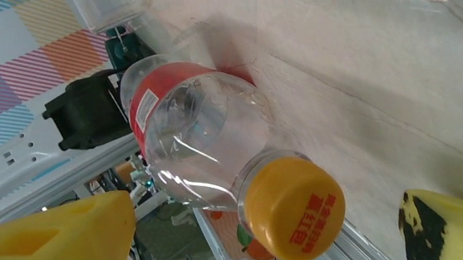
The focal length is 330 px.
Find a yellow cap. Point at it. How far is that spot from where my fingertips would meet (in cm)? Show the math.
Where the fingertips would meet: pixel (265, 207), depth ≈ 9.3 cm
Yellow cap: pixel (292, 209), depth ≈ 9.3 cm
Forward = object depth − fingertip depth = 9.3 − 9.3 = 0.0 cm
Right of the fingertips ≈ 0.8 cm
Down from the fingertips ≈ 0.1 cm
Straight-line distance = √(forward² + right² + down²) = √(0.0² + 0.8² + 0.1²) = 0.8 cm
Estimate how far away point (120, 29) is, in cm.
58.0
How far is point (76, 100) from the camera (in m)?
0.404
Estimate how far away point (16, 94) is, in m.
0.655
